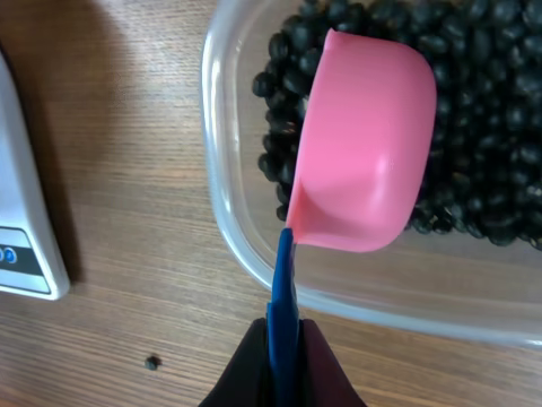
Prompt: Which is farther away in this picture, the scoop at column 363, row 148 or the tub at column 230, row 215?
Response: The tub.

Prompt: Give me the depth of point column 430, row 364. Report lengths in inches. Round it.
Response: 8 in.

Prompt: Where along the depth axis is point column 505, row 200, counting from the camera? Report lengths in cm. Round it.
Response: 14 cm.

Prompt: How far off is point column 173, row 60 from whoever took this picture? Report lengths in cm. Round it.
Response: 20 cm.

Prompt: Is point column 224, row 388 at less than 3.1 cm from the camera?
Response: No.

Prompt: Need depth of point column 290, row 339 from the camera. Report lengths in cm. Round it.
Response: 7 cm.

